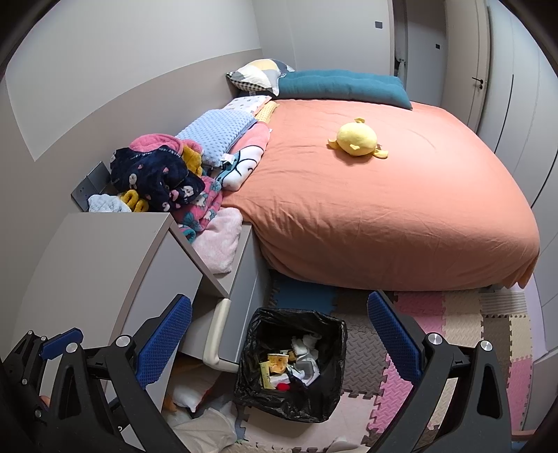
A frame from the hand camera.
**Question:** How far off is the trash located at (293,362) from the mat located at (453,324), in inches? Digits only.
**Answer:** 32.2

**Question:** closer one? the open drawer located at (216,335) / the bed located at (383,194)
**Answer:** open drawer

**Question:** Which is the far one, the surface at (325,131) or the surface at (303,264)?
**Answer:** surface at (325,131)

